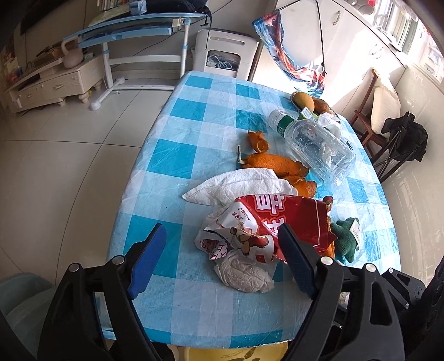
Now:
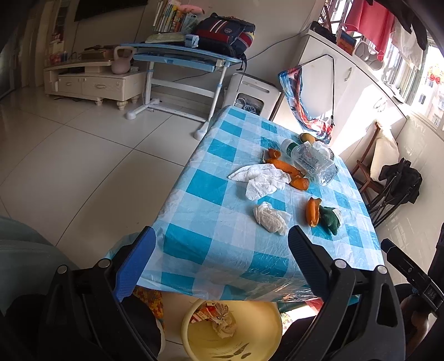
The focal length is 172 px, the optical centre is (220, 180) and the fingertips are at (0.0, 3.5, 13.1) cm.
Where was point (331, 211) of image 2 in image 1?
[348, 232]
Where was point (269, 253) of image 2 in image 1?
[255, 332]
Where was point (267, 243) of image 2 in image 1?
[251, 318]
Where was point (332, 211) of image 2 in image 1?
[350, 231]
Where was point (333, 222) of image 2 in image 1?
[350, 248]
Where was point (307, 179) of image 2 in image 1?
[313, 182]
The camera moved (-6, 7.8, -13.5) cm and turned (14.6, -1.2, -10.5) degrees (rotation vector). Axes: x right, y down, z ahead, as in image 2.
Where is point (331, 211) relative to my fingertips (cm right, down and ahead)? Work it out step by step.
Match in image 1: (348, 232)
Lens distortion: too large to triangulate
Depth by eye: about 27.4 cm
Right of the camera: about 21.1 cm
Down from the camera: about 6.0 cm
Offset = (right, down, depth) - fingertips = (21.1, 6.0, 27.4) - (0.0, 3.5, 13.1) = (21.1, 2.5, 14.3) cm
Would the fingertips close on that exact spot? no
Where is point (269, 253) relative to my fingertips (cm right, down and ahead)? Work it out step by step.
Match in image 1: (255, 332)
Lens distortion: too large to triangulate
Depth by eye: about 20.8 cm
Right of the camera: about 6.5 cm
Down from the camera: about 9.9 cm
Offset = (right, down, depth) - fingertips = (6.5, 9.9, 20.8) - (0.0, 3.5, 13.1) = (6.5, 6.4, 7.7) cm
Would the fingertips close on that exact spot? no
